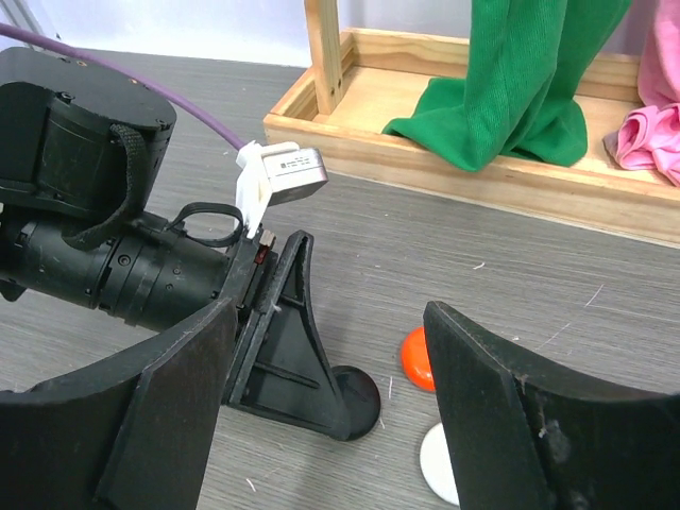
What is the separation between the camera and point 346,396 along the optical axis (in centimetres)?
27.5

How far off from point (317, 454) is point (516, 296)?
199 mm

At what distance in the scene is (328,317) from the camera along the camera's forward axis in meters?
0.34

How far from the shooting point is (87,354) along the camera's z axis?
33.8 cm

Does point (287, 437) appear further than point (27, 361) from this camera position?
No

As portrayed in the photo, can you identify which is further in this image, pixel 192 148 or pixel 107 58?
pixel 107 58

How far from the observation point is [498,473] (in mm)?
84

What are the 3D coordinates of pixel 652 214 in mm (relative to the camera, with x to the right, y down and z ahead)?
(264, -38, 342)

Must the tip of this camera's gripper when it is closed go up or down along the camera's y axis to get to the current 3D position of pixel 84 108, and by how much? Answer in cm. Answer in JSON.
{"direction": "up", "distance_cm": 7.6}

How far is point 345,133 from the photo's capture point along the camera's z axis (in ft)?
1.35

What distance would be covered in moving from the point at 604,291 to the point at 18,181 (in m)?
0.39

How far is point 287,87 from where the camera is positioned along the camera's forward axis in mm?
575

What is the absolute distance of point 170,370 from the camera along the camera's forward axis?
0.308 ft

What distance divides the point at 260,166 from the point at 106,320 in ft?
0.72

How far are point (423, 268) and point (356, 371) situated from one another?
12.1cm

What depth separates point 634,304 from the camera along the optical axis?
1.069 feet

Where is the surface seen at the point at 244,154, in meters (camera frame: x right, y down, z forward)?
(-0.053, -0.063, 0.249)

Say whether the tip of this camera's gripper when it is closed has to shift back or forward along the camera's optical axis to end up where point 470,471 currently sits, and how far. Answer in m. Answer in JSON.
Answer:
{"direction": "back", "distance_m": 0.047}

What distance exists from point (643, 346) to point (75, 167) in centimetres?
37.5

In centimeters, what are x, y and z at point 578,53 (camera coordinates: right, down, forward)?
(21.5, -18.2, 36.4)

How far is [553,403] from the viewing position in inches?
2.49

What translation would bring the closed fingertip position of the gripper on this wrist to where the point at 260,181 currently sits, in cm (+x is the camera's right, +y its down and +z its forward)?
(-4.0, -6.3, 9.2)

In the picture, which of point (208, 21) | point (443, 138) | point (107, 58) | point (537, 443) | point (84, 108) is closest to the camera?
point (537, 443)

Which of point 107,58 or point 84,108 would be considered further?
point 107,58

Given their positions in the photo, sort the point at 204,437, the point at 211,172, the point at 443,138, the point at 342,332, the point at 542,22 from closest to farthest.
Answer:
the point at 204,437 < the point at 542,22 < the point at 342,332 < the point at 443,138 < the point at 211,172

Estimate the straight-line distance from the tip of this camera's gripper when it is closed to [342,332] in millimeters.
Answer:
188

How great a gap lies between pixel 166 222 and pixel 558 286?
30.3 cm
